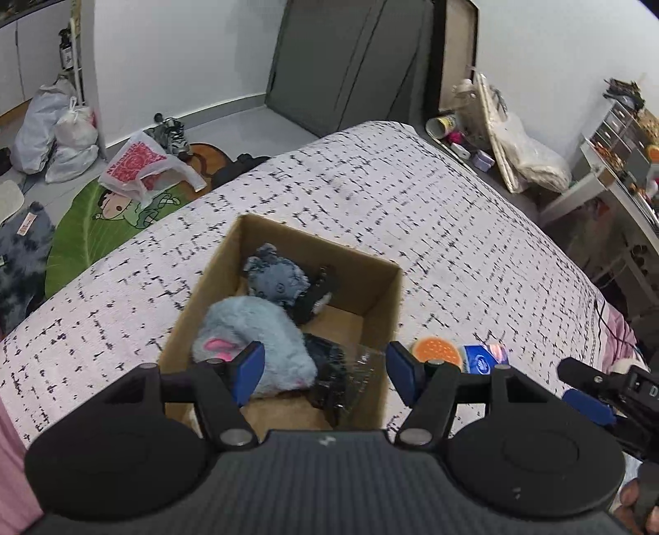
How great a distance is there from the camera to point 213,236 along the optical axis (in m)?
0.345

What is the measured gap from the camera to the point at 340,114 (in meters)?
1.279

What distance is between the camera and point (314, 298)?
0.268 metres

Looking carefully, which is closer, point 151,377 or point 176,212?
point 151,377

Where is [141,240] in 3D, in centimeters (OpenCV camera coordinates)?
(-21.6, -4.1, 31.1)

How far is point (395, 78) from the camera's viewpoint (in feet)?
3.365

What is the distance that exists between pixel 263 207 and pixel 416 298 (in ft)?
0.739

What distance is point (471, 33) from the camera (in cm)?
70.8

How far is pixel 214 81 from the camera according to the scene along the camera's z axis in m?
1.134

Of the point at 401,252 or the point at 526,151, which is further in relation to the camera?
the point at 526,151

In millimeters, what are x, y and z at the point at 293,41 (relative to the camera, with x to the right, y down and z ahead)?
(-160, -1141, 1172)

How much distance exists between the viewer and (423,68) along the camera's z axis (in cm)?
63.8

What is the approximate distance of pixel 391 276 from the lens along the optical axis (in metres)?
0.269

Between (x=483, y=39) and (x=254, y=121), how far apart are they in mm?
1114

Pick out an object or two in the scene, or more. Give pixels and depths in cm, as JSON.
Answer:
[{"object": "burger plush", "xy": [437, 350], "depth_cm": 30.0}, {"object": "smaller blue-grey plush", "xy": [276, 280], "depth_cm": 28.6}, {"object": "bed", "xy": [453, 231], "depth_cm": 47.1}, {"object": "tissue pack", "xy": [484, 356], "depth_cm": 31.2}, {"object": "big fluffy grey plush", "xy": [251, 329], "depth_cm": 22.6}, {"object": "cardboard box", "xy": [381, 288], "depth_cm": 28.5}]

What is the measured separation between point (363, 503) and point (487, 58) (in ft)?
3.945

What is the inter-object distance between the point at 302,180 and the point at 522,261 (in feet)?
1.347
